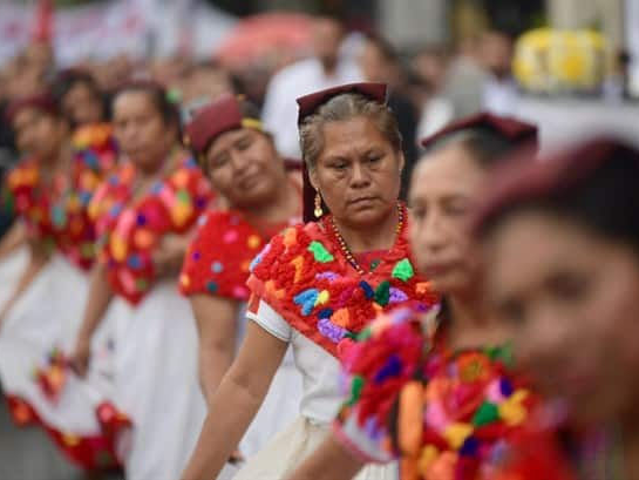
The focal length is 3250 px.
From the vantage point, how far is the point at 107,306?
15.3 m

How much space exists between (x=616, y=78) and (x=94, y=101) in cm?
629

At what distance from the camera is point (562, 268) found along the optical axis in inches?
157

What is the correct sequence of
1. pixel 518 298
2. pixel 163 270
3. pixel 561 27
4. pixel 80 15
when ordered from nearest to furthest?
pixel 518 298 → pixel 163 270 → pixel 561 27 → pixel 80 15

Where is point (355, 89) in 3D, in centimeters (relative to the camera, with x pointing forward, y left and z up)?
(847, -9, 39)

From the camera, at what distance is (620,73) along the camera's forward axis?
2480cm

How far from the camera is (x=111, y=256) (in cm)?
1450

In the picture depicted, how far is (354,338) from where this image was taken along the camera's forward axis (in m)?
8.04

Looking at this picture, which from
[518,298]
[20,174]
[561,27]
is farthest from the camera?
[561,27]

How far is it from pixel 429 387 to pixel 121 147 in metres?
9.34

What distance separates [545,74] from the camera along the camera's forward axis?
1021 inches

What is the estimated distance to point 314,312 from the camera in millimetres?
8200

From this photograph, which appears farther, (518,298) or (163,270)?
(163,270)

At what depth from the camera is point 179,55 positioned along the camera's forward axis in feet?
114

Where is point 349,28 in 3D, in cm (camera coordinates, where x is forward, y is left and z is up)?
(4269, -40, 277)

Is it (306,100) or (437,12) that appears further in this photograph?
(437,12)

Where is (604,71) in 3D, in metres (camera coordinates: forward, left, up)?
(25.29, -2.22, 1.31)

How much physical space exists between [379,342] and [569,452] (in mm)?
1495

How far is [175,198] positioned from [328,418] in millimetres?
5869

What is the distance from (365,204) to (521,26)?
4705cm

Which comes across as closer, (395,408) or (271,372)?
(395,408)

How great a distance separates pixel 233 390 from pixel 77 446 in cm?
928

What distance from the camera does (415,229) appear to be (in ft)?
19.0
